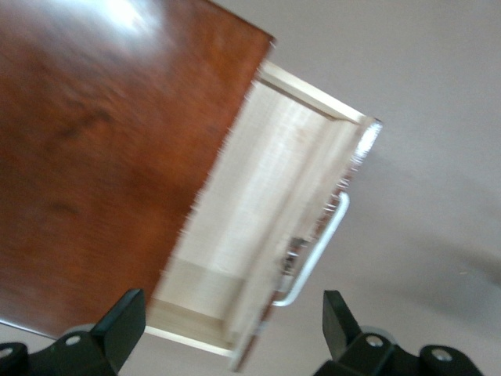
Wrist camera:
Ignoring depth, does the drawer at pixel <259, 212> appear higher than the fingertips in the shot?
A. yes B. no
A
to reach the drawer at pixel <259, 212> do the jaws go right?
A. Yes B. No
A
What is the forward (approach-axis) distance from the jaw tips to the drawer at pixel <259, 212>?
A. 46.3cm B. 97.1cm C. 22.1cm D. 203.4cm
C
